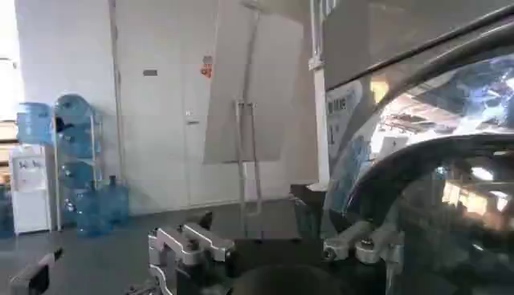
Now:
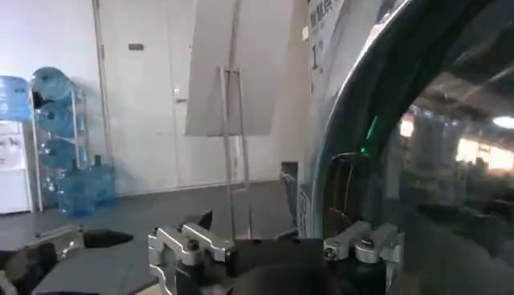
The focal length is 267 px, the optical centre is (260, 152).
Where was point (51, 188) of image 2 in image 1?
[70, 208]
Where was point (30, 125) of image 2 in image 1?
[52, 148]
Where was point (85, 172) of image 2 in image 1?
[101, 192]
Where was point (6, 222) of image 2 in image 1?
[27, 241]
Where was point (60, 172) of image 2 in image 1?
[79, 193]
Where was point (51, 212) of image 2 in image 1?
[69, 232]
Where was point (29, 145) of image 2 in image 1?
[50, 167]
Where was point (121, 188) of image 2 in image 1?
[135, 208]
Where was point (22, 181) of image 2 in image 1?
[43, 201]
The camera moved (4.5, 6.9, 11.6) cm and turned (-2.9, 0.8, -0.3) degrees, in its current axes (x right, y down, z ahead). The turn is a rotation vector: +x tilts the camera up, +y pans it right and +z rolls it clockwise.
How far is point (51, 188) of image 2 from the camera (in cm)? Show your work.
Match in image 1: (70, 208)
Lens distortion: small
Corrected for the turn = (70, 208) rotated by (2.9, -0.8, 0.3) degrees = (66, 194)
Disparity in x = 66 - 51 = 15 px
Pixels from centre = 66 - 260 = -194 px
Depth = (focal length · move right - pixels from centre · move ahead) / disparity = (267 · 4.5 - (-194) · 11.6) / 15 = (1201.5 - (-2250.4)) / 15 = 3451.9 / 15 = 230.1 cm
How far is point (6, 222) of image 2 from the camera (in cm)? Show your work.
Match in image 1: (27, 241)
Lens distortion: small
Corrected for the turn = (27, 241) rotated by (2.9, -0.8, 0.3) degrees = (24, 226)
Disparity in x = 24 - 6 = 18 px
Pixels from centre = 24 - 260 = -236 px
Depth = (focal length · move right - pixels from centre · move ahead) / disparity = (267 · 4.5 - (-236) · 11.6) / 18 = (1201.5 - (-2737.6)) / 18 = 3939.1 / 18 = 218.8 cm
